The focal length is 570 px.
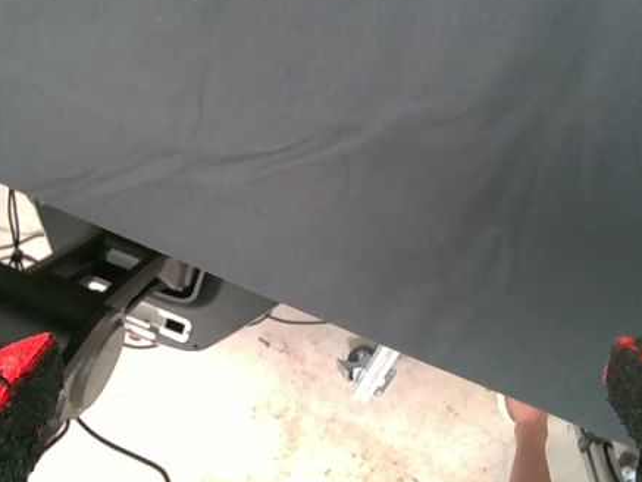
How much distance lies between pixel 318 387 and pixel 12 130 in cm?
149.0

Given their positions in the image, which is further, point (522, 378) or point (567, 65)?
point (522, 378)

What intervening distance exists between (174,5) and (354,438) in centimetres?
167.6

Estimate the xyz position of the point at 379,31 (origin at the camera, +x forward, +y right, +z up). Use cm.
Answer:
(24.5, 2.6, 9.2)

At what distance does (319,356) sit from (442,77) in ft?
4.74

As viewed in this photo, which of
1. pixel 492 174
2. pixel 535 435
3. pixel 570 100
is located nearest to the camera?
pixel 570 100

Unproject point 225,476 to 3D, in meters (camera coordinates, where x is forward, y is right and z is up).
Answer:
(1.920, -0.323, -0.789)

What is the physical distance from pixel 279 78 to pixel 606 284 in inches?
7.55

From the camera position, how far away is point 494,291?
302 millimetres

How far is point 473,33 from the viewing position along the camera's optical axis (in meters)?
0.24

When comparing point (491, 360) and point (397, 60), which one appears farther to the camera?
point (491, 360)

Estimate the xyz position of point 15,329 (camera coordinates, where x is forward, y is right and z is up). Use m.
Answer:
(0.561, -0.311, -0.091)

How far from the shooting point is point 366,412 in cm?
170.8

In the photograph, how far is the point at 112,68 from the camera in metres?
0.27

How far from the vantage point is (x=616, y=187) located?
0.27 meters

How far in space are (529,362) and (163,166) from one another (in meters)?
0.22

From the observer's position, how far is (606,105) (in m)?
0.25

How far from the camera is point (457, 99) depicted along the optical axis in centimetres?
25.6

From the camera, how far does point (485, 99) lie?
0.26 metres

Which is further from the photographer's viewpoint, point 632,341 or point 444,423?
point 444,423

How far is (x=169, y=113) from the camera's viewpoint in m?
0.28

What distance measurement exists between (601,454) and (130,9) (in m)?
1.13

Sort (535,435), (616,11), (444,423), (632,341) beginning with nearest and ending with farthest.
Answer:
(632,341), (616,11), (535,435), (444,423)
